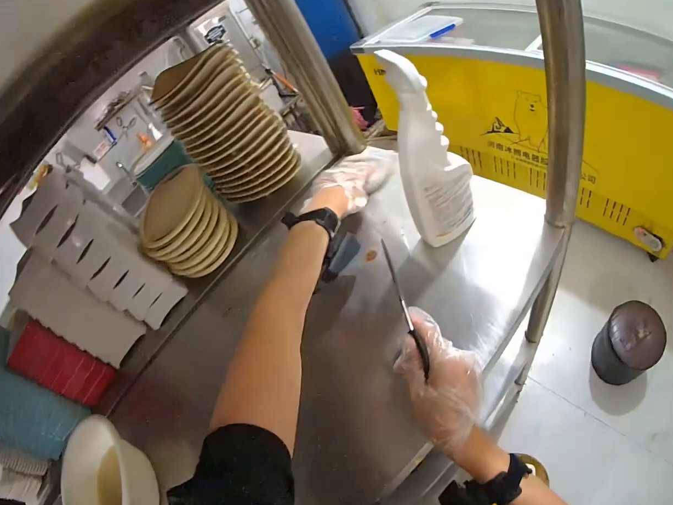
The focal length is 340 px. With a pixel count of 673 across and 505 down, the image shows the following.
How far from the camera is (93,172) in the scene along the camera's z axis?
1.828m

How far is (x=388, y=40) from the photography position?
1399 mm

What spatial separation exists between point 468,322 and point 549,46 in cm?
32.4

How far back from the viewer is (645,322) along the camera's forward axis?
815 mm

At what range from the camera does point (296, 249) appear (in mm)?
371

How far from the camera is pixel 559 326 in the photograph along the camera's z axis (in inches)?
46.52

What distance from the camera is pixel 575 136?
0.950 feet

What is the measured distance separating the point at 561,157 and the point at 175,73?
2.232ft

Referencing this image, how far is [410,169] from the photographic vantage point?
1.198ft

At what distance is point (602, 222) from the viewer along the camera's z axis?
1.227 metres

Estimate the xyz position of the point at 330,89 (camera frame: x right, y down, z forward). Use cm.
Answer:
(-1.2, -29.6, 56.3)

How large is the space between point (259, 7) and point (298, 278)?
18.54 inches

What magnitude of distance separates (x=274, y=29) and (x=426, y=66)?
128.9 centimetres

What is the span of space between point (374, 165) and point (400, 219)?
0.117 m

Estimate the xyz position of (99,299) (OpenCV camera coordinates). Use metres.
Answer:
(-0.441, 0.082, 0.511)

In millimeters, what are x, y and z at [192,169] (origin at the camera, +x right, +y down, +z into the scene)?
(-302, -177, 648)

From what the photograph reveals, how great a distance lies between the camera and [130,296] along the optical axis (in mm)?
545
